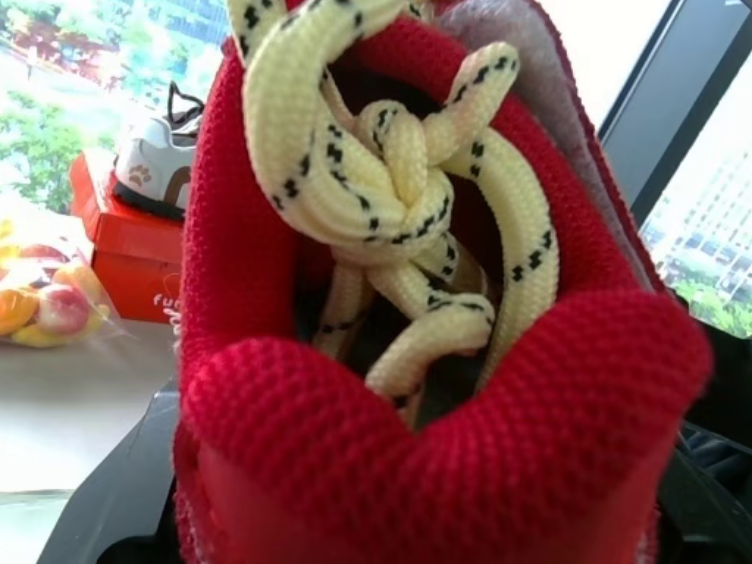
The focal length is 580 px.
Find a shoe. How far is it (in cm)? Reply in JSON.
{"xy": [420, 438], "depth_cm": 5.7}
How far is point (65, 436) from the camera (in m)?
0.330
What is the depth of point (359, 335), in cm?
6.9
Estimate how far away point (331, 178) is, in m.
0.058
